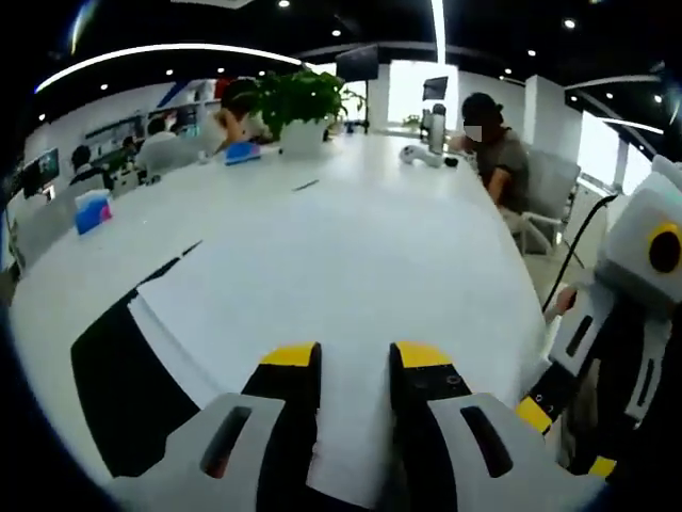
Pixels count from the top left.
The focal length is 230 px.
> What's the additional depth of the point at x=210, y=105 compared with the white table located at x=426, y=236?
331.5 centimeters
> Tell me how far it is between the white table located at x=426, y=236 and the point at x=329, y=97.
53.8 centimeters
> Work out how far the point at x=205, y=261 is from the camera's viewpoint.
18.8 centimeters
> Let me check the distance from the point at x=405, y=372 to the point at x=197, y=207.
39.6 centimeters
